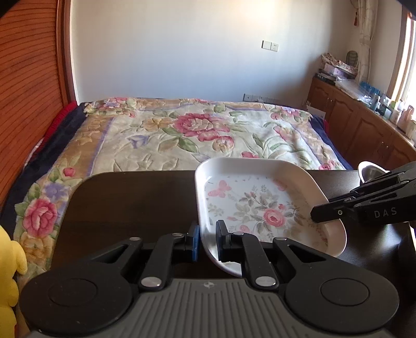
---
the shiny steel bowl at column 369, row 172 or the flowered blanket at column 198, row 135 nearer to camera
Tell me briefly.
The shiny steel bowl is nearer the lens.
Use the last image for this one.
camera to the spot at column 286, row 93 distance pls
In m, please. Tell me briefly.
It's roughly 1.843 m from the lens.
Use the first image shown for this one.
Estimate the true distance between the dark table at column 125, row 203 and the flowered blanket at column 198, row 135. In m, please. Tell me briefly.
I get 0.667 m.
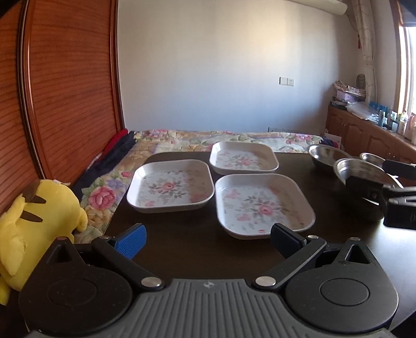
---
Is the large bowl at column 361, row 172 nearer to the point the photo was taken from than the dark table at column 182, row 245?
No.
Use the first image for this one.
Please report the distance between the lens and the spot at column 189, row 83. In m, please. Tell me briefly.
Roughly 1.693 m from the viewpoint.
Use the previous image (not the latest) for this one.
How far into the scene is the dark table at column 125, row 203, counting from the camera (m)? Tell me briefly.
I'd estimate 0.200 m.
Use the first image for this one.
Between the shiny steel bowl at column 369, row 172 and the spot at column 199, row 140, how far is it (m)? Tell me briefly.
Close to 0.658 m.
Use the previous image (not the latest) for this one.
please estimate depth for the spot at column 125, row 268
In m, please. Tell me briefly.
0.068 m, roughly.
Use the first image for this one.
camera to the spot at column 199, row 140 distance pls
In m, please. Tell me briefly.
The camera is 0.801 m from the spot at column 199, row 140.
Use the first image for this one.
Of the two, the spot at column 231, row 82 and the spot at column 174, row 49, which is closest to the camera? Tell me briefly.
The spot at column 174, row 49 is the nearer one.
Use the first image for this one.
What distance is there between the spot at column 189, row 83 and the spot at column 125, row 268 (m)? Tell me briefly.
Straight line: 1.901 m.
